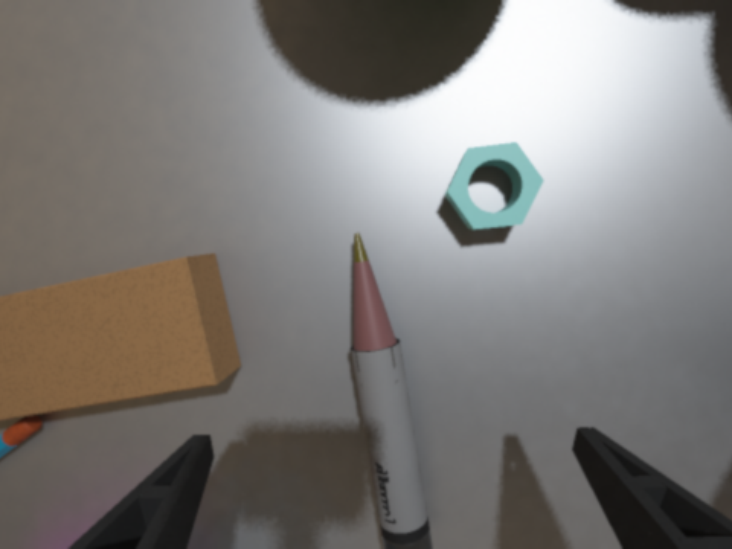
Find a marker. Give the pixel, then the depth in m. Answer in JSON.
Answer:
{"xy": [386, 415], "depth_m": 0.146}

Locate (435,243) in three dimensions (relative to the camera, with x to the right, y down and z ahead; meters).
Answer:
(0.024, -0.011, 0.156)

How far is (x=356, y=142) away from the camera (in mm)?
155

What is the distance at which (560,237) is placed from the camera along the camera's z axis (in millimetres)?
151

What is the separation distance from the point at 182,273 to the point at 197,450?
62 mm

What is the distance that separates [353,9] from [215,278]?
106 millimetres

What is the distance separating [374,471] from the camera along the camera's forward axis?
15.2 cm

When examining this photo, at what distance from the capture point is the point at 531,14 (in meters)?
0.144

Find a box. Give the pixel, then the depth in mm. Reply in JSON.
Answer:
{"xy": [83, 342], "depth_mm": 149}

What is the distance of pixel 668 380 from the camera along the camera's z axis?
0.499 feet

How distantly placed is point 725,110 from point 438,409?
0.136 m

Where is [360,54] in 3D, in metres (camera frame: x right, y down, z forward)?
(-0.002, -0.076, 0.151)

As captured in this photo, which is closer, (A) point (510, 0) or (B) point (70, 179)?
(A) point (510, 0)

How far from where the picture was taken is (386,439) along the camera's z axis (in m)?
0.147

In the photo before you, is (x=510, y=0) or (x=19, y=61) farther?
(x=19, y=61)

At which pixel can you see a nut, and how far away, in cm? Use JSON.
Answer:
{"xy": [517, 176], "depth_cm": 14.1}

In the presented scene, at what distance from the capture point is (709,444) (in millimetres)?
153

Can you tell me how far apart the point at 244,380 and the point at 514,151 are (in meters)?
0.127

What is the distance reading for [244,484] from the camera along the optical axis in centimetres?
17.4
